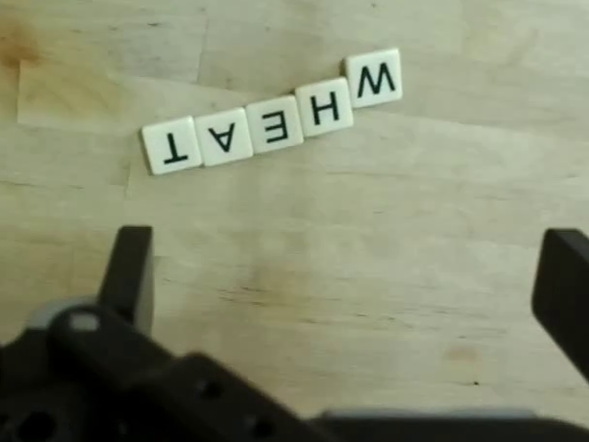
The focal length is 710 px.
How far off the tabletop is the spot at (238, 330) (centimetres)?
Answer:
0.0
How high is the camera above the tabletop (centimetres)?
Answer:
24.1
